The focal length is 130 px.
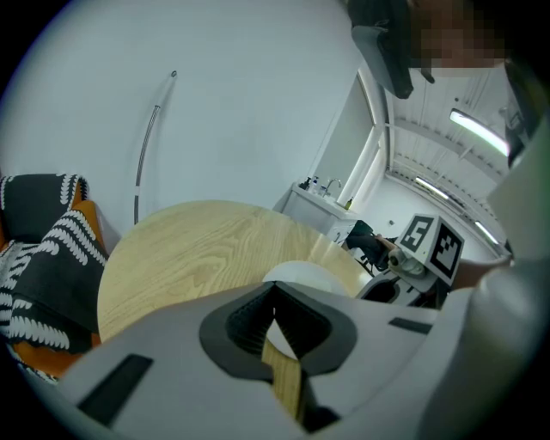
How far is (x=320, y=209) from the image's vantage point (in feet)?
2.830

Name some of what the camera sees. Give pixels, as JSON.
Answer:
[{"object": "plate", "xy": [301, 276]}]

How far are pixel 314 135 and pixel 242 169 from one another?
0.663m

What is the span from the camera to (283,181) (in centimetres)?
97.5

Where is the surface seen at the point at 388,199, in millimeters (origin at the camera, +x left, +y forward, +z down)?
(-3182, 2932, -543)

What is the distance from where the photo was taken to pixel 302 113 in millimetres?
758

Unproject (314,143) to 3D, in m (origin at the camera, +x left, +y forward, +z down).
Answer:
(-0.320, 0.955, -0.619)

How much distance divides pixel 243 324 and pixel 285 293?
36 mm

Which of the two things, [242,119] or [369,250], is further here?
[369,250]

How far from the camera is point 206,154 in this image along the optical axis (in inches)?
22.66

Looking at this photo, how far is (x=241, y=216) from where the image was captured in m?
0.363

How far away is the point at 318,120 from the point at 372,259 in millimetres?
1679

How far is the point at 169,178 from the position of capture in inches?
20.39

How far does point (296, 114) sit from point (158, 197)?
38.56 inches

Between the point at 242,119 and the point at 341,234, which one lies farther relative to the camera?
the point at 341,234

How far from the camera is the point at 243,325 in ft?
0.212

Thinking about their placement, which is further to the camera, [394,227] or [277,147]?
[394,227]

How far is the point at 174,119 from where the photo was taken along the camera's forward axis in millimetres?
404
